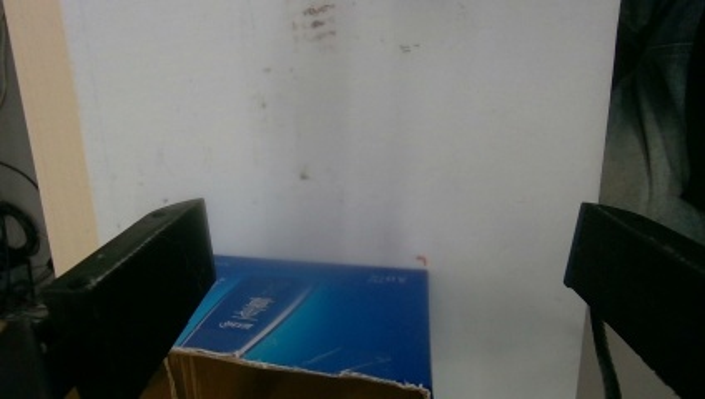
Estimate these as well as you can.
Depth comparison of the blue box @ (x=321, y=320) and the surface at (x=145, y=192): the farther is the surface at (x=145, y=192).
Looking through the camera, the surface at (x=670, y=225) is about 37.2 cm away.
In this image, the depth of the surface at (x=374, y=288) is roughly 30.0 cm.
